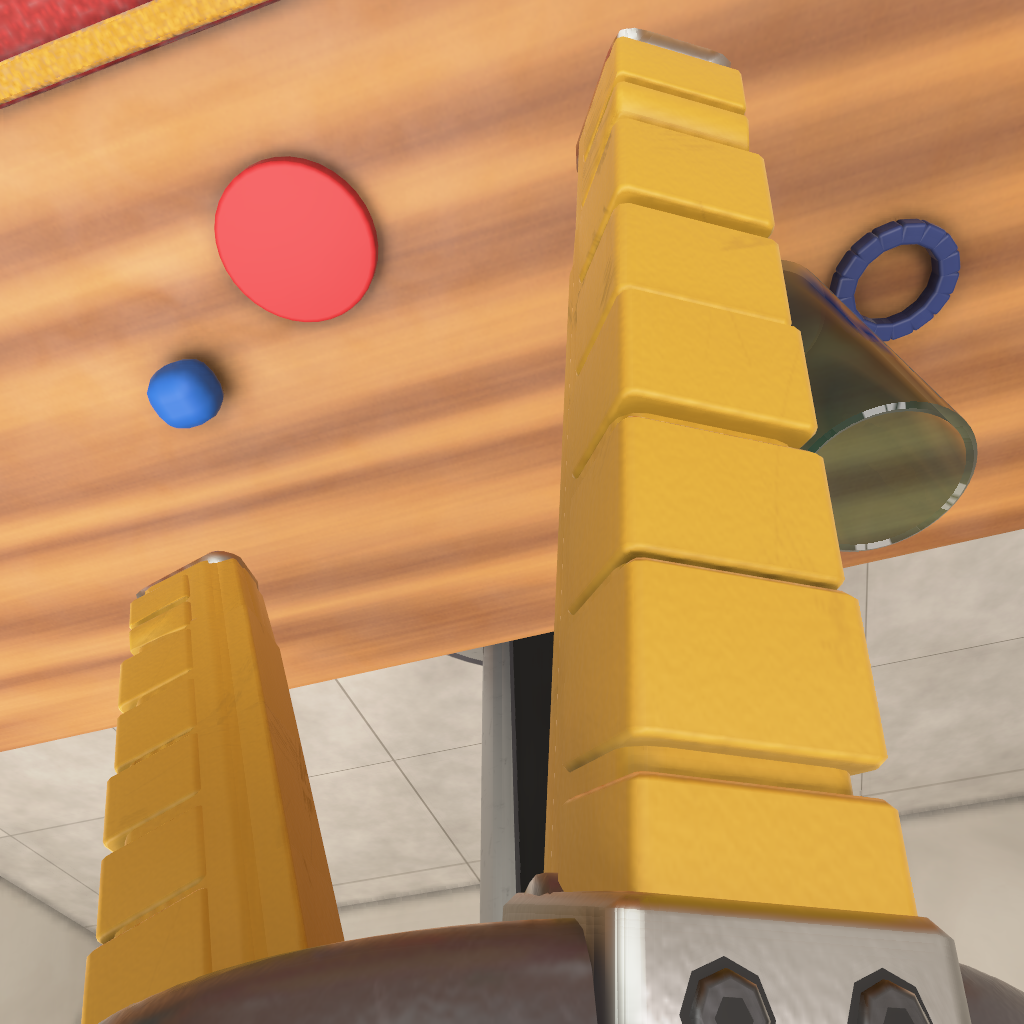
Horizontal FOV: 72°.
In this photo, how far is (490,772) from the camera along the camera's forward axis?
94.7cm

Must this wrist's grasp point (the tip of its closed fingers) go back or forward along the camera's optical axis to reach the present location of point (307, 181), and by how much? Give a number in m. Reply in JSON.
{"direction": "forward", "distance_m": 0.109}

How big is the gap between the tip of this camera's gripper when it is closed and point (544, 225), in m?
0.17

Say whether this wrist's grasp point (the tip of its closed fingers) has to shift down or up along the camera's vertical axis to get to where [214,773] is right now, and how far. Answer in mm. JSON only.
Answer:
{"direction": "down", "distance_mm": 40}

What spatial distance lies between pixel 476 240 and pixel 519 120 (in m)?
0.04

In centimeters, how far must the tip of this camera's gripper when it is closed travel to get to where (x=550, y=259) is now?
16.8

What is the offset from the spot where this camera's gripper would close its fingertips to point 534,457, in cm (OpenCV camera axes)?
(0.9, -2.3, 19.4)

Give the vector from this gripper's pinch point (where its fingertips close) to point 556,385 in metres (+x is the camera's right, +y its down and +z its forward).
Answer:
(0.018, -0.053, 0.170)

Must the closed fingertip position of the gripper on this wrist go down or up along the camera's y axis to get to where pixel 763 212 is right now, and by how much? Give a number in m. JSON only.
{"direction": "up", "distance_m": 0.027}

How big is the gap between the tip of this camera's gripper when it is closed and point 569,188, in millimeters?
169

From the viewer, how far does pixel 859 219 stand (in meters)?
0.27

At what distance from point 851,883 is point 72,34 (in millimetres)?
297

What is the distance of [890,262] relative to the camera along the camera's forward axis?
0.28m

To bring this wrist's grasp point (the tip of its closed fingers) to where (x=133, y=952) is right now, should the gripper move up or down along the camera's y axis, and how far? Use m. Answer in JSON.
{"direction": "down", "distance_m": 0.054}

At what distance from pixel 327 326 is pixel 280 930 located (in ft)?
0.83

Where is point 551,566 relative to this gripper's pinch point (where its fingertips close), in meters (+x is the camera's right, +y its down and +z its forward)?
(0.020, 0.033, 0.238)

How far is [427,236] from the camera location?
27.1 cm

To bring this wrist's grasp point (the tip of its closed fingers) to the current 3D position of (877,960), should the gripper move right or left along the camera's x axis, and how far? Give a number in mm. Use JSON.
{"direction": "right", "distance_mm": 17}

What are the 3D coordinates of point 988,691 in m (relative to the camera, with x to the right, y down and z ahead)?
(1.177, 0.444, 1.730)

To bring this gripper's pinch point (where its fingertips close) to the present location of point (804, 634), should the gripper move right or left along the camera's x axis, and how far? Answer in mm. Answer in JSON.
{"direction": "right", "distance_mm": 17}
